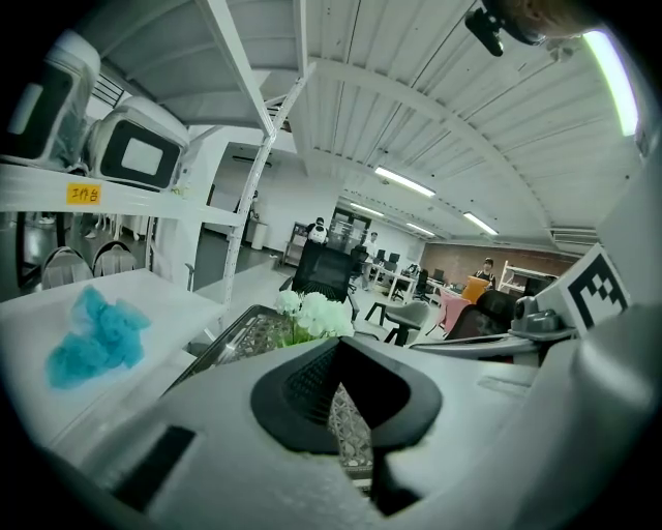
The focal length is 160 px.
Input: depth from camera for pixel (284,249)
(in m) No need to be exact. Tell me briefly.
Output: I'd estimate 4.1 m.
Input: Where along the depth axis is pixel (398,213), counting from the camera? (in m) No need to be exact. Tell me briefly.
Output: Pixel (398,213) sits about 4.4 m away.
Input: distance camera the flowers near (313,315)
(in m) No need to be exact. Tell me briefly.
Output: Its depth is about 0.2 m.
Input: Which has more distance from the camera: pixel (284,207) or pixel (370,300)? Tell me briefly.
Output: Pixel (284,207), it's more distant.
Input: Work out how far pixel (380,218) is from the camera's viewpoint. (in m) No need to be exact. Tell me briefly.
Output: Pixel (380,218) sits about 4.3 m away.
